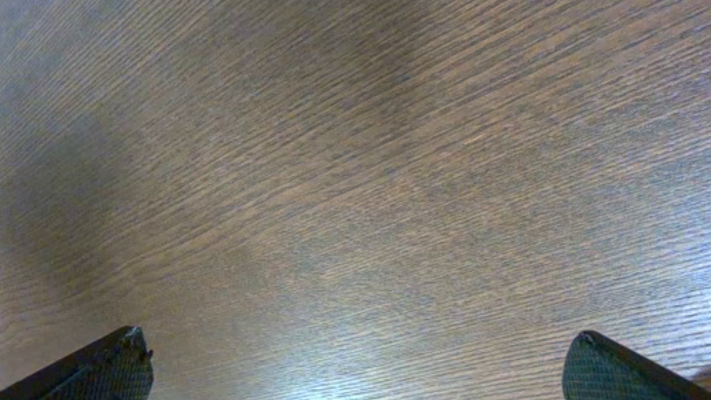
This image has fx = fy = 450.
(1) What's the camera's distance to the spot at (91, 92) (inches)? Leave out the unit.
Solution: 9.9
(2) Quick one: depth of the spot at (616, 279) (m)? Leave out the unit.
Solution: 0.170
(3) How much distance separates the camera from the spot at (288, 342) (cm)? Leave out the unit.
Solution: 24.1
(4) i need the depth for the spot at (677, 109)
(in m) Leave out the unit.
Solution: 0.149
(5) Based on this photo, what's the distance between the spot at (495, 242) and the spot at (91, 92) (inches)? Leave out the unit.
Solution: 9.2
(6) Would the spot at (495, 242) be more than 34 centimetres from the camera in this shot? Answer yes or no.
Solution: No.
